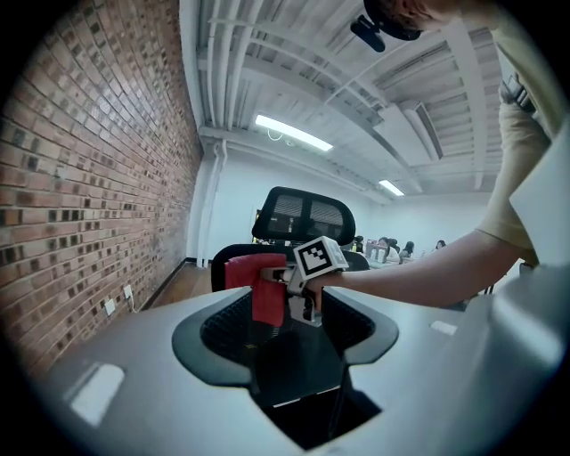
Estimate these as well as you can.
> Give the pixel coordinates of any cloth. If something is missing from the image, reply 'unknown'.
x=256, y=286
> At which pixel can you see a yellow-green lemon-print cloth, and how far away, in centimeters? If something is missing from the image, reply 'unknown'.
unknown
